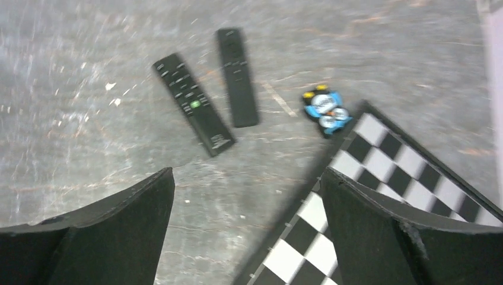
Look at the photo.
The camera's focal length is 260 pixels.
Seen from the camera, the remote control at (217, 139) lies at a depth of 0.331 m.
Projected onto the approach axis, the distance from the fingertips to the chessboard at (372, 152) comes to 0.130 m.
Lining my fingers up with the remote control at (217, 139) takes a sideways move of 0.041 m to the left.
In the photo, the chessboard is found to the right of the gripper.
